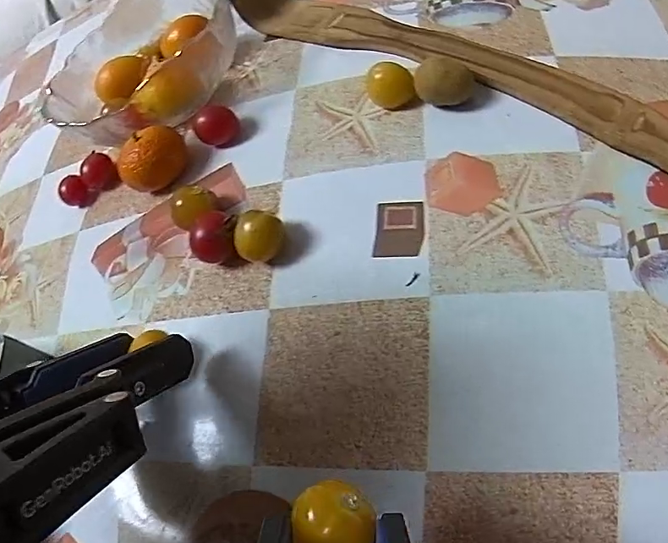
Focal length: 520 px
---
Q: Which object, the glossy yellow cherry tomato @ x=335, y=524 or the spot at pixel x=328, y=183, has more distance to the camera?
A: spot at pixel x=328, y=183
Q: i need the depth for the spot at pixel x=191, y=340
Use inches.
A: 8.7
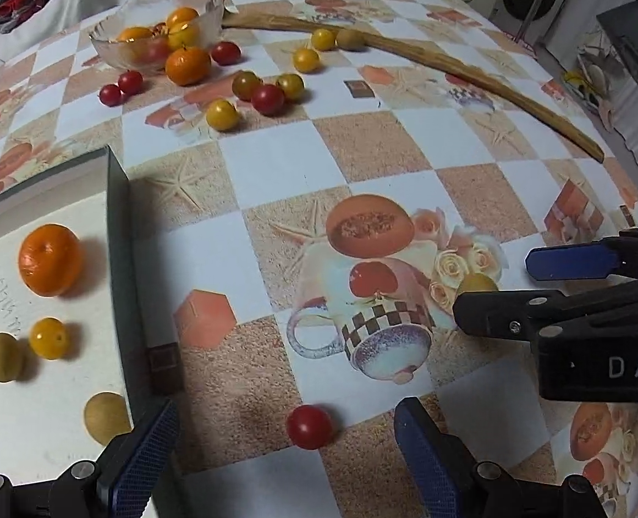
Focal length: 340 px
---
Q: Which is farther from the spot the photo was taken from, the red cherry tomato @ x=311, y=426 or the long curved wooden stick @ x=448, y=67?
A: long curved wooden stick
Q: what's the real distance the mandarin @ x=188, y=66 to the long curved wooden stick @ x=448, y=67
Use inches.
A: 9.4
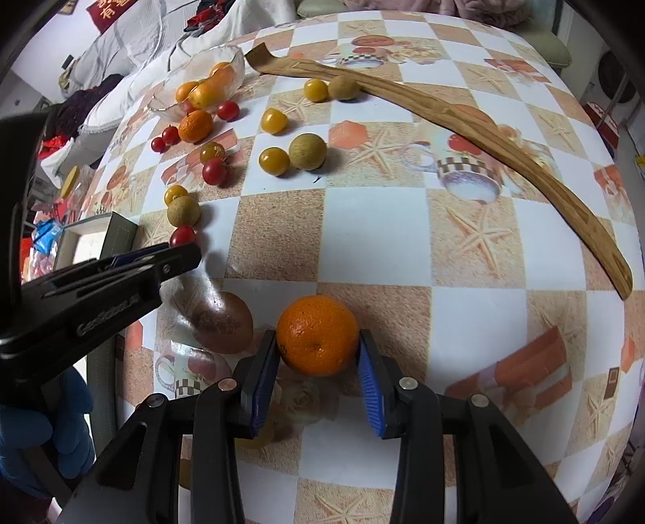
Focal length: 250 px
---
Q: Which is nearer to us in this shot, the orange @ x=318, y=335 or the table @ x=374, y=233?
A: orange
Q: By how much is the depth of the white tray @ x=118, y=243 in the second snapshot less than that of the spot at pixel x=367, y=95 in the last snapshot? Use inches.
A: 0.9
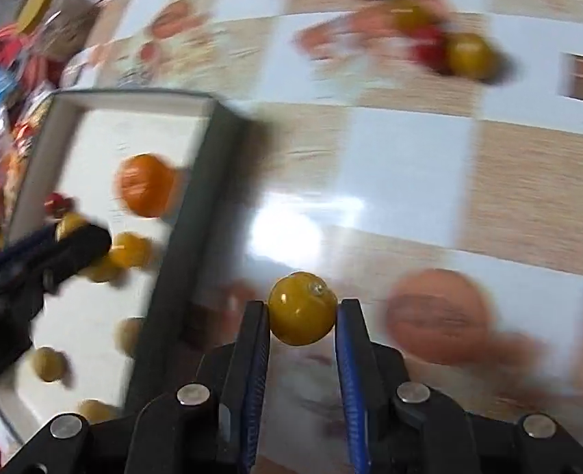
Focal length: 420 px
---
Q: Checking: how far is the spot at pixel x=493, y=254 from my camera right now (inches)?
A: 6.6
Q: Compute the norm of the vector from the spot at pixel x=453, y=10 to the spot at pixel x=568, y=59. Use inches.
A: 2.7
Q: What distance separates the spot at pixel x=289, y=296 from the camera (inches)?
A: 4.8
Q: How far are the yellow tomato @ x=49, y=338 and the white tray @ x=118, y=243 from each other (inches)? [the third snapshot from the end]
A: 2.4
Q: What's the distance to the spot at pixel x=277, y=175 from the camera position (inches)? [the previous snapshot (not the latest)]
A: 6.5
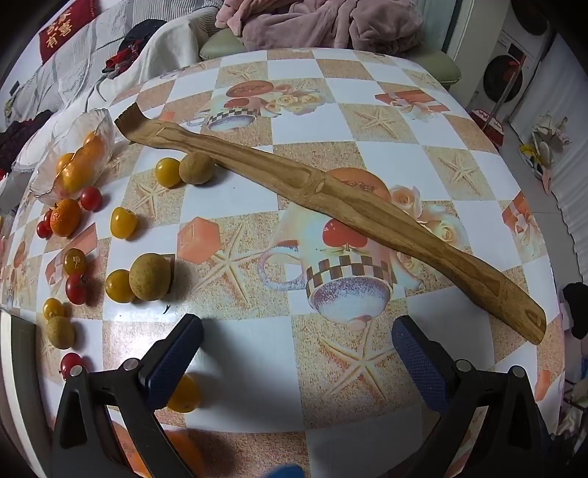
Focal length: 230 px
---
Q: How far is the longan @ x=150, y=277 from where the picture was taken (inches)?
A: 3.9
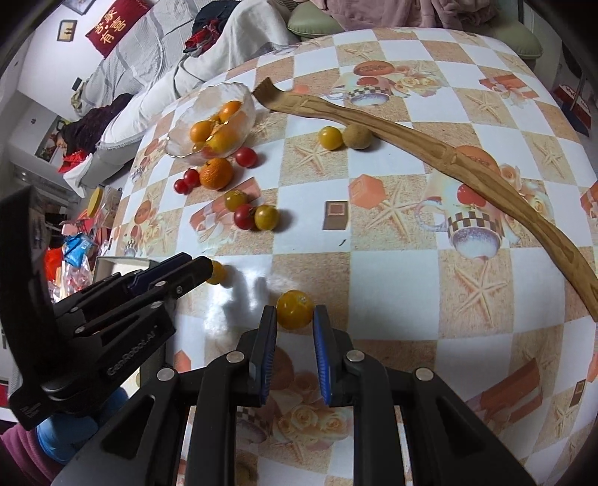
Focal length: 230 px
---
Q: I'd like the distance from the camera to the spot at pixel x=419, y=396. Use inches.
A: 2.2
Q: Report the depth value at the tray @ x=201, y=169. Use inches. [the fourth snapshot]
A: 8.7
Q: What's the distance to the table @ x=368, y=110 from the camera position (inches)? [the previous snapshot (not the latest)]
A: 7.3
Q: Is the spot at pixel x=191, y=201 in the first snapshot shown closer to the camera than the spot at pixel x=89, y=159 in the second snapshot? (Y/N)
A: N.
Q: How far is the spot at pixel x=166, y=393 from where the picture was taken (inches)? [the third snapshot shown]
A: 6.1
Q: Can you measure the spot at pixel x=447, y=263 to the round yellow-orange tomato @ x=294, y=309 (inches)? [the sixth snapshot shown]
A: 4.4
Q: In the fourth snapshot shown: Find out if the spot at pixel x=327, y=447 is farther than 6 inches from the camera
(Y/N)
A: Y.
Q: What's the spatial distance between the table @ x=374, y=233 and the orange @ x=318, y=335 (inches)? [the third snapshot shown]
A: 2.9
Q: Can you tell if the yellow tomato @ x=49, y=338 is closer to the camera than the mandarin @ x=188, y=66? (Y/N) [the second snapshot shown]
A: Y.
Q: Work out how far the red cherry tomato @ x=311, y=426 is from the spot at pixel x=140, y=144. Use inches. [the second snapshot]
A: 8.3
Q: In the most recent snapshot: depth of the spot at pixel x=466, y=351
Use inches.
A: 4.6
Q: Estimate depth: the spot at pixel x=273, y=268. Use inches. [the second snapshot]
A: 6.9
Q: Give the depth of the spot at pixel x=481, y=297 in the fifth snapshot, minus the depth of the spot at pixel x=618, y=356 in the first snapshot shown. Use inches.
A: -2.0
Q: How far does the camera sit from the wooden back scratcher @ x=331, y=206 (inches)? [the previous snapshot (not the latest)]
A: 5.1
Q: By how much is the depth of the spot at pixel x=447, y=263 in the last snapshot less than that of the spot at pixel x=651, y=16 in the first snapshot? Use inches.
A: 3.2
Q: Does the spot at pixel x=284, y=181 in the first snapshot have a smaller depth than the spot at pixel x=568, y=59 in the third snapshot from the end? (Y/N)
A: N.
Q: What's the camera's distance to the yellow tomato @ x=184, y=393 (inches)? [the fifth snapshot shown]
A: 3.2
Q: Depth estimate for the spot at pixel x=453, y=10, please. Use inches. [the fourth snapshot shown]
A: 7.6
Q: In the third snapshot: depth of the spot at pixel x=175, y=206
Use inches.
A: 6.3
